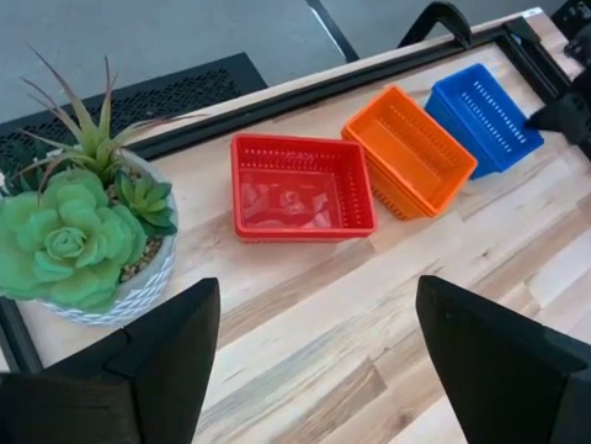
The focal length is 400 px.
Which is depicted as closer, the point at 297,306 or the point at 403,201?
the point at 297,306

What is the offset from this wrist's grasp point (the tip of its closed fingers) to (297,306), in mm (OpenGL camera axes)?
(-5, -75, -340)

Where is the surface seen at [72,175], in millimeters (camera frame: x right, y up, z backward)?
(-154, 32, -269)

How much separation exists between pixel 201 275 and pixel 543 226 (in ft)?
1.71

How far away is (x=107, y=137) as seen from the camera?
0.28 m

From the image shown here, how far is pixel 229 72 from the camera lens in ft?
2.92

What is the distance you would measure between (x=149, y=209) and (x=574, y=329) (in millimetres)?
585

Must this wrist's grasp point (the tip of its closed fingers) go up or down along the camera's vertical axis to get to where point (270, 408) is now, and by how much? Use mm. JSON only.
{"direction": "down", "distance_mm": 168}

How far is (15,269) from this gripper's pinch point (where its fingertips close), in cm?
22.9

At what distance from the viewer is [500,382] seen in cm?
7.3

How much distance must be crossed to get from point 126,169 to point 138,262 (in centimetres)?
7.5

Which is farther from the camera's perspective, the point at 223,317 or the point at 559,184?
the point at 559,184

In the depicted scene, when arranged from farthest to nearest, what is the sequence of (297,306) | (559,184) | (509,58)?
(509,58) → (559,184) → (297,306)

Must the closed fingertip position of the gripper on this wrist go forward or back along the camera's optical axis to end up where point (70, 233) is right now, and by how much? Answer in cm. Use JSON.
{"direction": "forward", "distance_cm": 15.3}

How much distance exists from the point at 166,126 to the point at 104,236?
241mm

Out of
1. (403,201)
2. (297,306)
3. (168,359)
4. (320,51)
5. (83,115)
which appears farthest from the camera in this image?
(320,51)

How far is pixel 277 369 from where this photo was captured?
41.5cm

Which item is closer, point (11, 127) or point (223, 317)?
point (223, 317)

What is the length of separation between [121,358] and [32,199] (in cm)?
24.2

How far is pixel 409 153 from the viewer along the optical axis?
568mm

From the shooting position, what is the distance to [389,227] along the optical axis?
0.53m

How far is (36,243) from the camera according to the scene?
25.1 cm

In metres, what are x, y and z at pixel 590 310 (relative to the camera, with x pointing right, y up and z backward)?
(0.426, -0.127, -0.584)

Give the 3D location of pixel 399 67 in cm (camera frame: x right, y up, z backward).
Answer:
(16.6, 24.8, -64.6)

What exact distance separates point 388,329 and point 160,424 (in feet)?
1.43

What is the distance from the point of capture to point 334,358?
1.439 feet

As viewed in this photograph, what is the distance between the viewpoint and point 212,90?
856 mm
